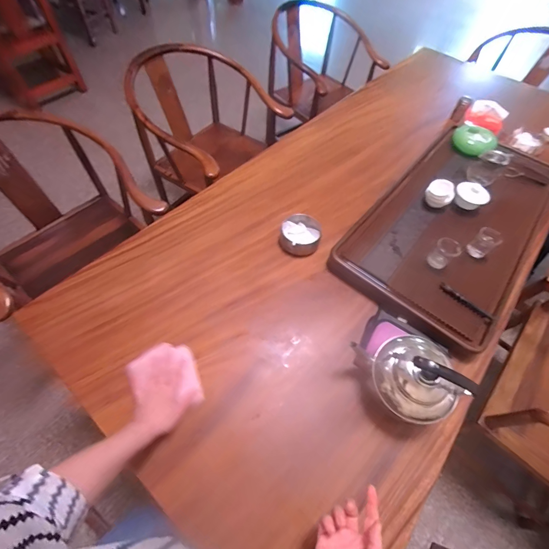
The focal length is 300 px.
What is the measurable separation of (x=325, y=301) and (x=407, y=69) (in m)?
1.342

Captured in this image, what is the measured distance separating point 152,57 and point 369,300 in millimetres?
1277

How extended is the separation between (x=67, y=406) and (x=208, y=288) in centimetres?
92.8

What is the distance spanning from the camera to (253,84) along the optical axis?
136.5cm

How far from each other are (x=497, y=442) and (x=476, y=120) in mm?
1142

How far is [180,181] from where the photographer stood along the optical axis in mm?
1364

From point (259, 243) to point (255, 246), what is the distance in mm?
14

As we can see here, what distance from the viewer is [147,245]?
818 mm

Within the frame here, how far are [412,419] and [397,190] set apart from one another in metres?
0.681

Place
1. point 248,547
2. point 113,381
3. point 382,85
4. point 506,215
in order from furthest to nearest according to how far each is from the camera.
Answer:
point 382,85 > point 506,215 > point 113,381 > point 248,547

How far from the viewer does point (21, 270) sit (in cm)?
108.9

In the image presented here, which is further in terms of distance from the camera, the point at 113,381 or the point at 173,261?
the point at 173,261

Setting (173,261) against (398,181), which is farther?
(398,181)

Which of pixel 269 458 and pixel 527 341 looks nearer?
pixel 269 458

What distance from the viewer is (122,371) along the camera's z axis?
637 millimetres

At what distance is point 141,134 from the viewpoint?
126.1 centimetres

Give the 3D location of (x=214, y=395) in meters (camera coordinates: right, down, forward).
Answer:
(-0.127, 0.254, 0.624)

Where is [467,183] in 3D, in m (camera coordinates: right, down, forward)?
(0.562, -0.267, 0.862)

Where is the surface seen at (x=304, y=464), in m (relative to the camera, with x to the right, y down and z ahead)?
(0.058, 0.363, 0.565)

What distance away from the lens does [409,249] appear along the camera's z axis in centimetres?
81.0

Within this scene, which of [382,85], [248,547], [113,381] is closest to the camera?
[248,547]

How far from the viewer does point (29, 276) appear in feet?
3.579

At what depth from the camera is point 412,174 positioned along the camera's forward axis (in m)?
0.999
